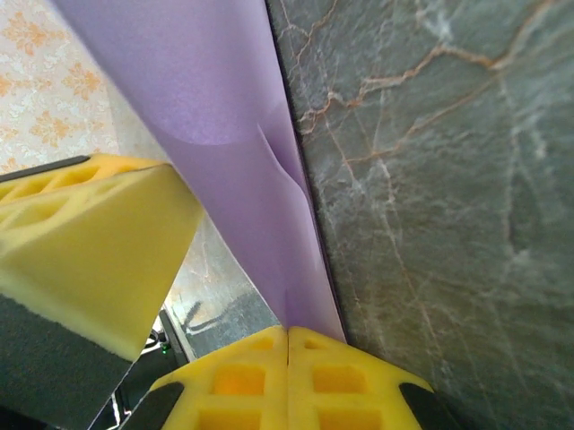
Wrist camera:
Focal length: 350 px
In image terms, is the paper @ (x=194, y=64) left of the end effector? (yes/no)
Yes
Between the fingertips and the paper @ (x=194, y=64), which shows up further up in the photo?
The paper @ (x=194, y=64)
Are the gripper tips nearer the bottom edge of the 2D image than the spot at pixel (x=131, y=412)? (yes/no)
No
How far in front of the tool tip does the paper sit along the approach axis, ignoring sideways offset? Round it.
2 centimeters
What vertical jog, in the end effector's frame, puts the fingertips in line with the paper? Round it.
Up 7 centimeters
